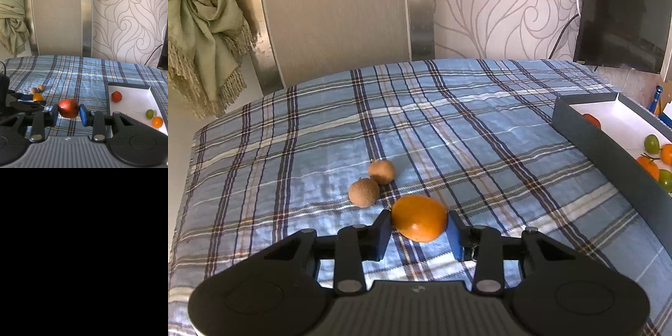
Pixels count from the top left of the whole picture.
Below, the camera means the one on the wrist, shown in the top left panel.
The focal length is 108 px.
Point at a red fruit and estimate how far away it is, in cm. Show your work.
Pixel: (68, 107)
Endpoints: (68, 98), (68, 118)
Size in pixels = 118 - 98 = 20 px
True size: about 2.5 cm
Depth = focal length * true size / size in pixels = 108 * 2.5 / 20 = 13.5 cm
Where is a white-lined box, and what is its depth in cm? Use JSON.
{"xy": [137, 98], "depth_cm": 30.5}
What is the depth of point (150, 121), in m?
0.225
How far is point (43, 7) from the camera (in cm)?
49.4
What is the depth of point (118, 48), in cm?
59.4
